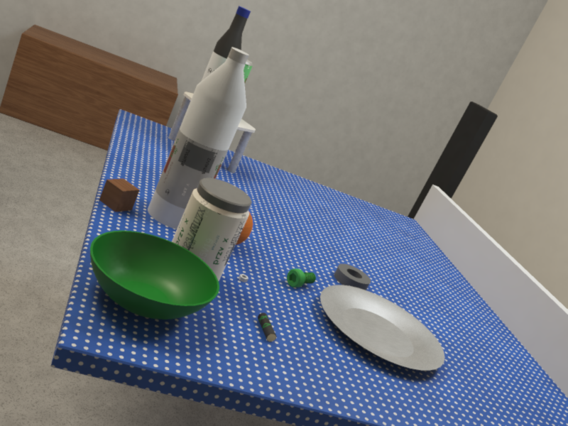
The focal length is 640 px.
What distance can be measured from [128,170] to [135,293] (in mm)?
539

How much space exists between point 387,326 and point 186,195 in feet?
1.329

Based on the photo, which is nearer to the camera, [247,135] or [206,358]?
[206,358]

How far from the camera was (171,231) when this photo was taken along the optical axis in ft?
3.490

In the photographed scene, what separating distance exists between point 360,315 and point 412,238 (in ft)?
2.076

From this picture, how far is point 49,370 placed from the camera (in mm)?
1686

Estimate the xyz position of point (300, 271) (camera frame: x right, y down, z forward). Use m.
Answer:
(0.028, 0.098, 1.062)

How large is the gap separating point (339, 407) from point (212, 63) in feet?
3.001

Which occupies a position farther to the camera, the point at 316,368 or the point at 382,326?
the point at 382,326

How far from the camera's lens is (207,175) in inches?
41.56

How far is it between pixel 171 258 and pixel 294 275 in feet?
0.822

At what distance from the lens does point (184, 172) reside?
41.06 inches

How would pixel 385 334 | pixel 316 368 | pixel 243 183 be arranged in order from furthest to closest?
1. pixel 243 183
2. pixel 385 334
3. pixel 316 368

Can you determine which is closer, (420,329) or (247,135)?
(420,329)

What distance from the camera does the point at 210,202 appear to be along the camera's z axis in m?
0.886

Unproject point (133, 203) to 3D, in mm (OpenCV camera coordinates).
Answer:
(-252, -16, 1065)

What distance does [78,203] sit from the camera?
265.3 cm

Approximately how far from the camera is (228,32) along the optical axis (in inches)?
57.02

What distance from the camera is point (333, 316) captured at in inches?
39.40

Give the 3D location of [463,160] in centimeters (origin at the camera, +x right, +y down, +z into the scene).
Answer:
(60.0, -17.5, 212.7)

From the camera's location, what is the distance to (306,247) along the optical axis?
4.153ft

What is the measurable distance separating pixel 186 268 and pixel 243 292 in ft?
0.392

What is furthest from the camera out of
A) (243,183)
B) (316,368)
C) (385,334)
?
(243,183)
